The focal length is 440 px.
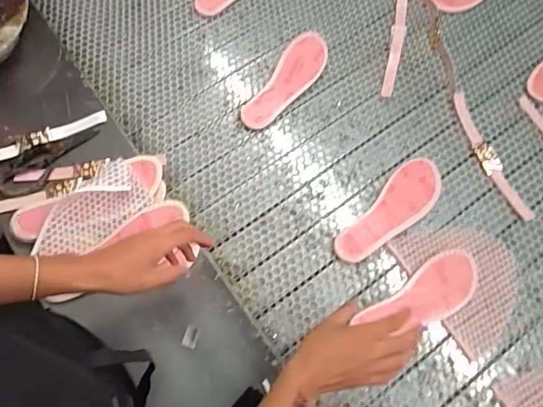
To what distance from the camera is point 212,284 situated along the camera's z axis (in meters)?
0.680

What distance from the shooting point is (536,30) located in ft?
2.841

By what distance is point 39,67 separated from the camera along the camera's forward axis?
0.841 meters

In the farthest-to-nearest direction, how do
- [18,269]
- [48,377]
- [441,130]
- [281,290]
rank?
[441,130]
[281,290]
[18,269]
[48,377]

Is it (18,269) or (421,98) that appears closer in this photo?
(18,269)

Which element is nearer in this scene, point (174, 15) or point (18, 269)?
point (18, 269)

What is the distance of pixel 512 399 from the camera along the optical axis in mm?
657

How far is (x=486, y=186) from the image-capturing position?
30.24 inches

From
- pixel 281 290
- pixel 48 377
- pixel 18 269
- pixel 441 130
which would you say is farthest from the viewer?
pixel 441 130

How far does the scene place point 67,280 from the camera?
18.31 inches

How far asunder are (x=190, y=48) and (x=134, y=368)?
0.585 m

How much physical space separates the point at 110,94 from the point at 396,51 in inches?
21.52

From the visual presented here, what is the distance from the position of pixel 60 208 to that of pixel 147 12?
17.39 inches

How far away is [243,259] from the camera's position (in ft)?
2.374

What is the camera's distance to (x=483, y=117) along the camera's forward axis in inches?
31.73

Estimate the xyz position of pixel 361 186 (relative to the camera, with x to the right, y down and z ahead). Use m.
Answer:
(0.156, -0.029, 0.770)

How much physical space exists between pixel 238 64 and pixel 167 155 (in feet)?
0.773

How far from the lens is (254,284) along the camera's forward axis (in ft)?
2.328

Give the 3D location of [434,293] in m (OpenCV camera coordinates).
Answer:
(0.249, 0.138, 0.689)

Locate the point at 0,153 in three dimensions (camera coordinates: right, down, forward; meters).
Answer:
(-0.461, -0.086, 0.742)

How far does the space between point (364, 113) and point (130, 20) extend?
49.6 cm

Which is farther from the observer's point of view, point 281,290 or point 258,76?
point 258,76

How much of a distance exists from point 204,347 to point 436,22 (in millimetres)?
737
